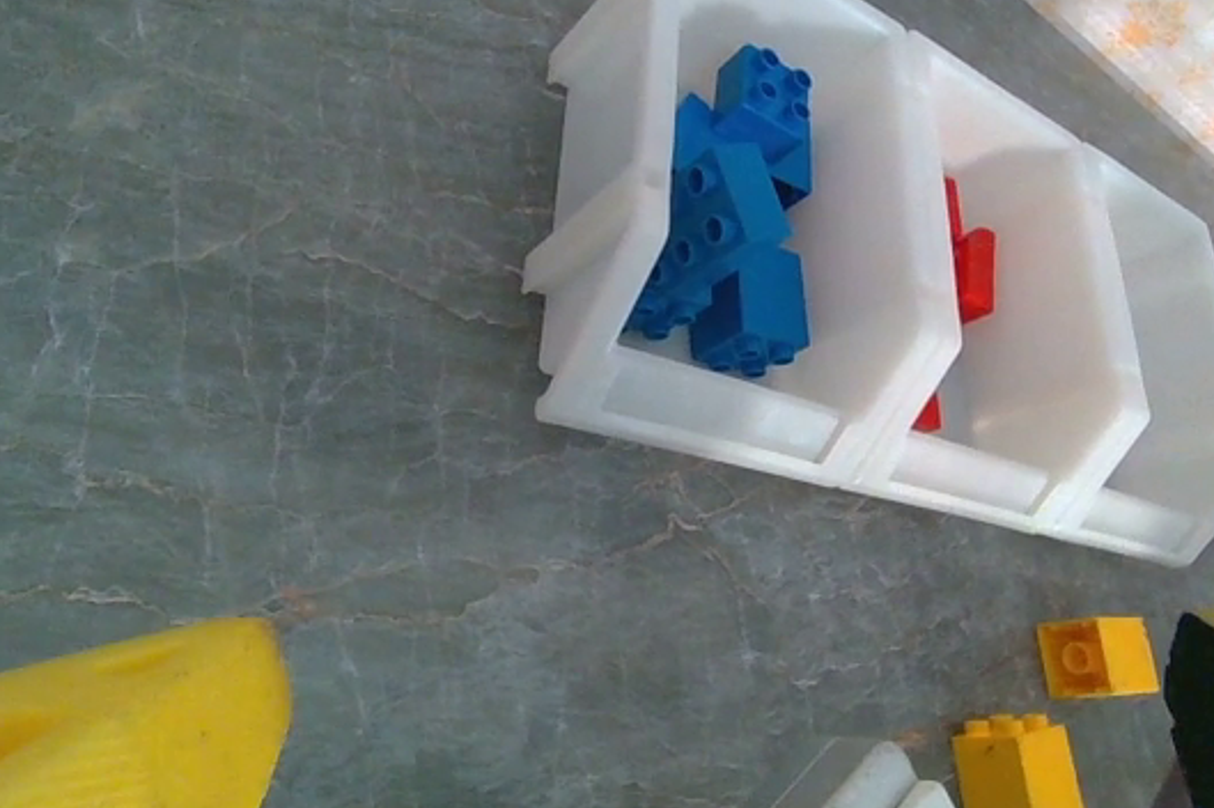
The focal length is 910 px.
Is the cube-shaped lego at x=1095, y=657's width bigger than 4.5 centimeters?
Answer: nope
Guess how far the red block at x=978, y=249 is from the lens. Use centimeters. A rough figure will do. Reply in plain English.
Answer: From the viewpoint of this photo, the red block at x=978, y=249 is 43 centimeters away.
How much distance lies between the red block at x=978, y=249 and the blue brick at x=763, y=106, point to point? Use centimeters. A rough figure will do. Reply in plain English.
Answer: A string stretched from the red block at x=978, y=249 to the blue brick at x=763, y=106 would measure 15 centimeters.
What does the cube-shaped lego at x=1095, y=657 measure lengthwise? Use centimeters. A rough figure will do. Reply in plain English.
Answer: The longest side of the cube-shaped lego at x=1095, y=657 is approximately 5 centimeters.
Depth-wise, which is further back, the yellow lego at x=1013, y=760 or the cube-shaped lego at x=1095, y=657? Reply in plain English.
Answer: Seen from the camera, of the yellow lego at x=1013, y=760 and the cube-shaped lego at x=1095, y=657 the further one is the cube-shaped lego.
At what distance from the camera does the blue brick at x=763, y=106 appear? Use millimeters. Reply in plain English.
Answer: The blue brick at x=763, y=106 sits 333 millimeters from the camera.
